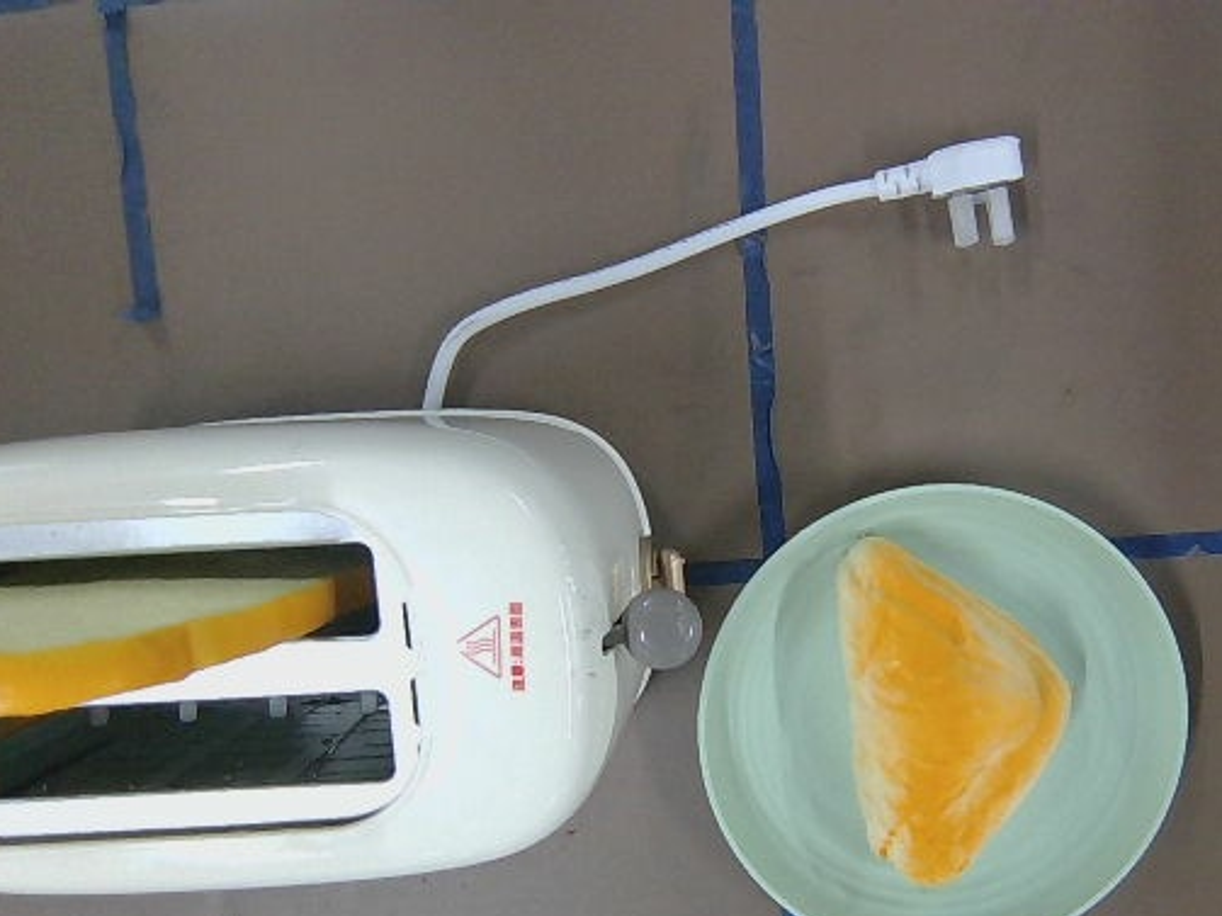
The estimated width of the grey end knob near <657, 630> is 2.4 centimetres.
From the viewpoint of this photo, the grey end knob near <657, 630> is 33.5 centimetres away.
